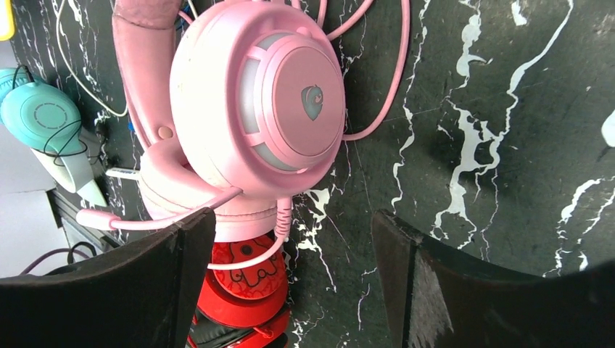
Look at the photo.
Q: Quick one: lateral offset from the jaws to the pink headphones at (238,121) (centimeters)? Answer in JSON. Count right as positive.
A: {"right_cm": -2.2}
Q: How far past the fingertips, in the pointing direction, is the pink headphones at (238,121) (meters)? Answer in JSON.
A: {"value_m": 0.025}
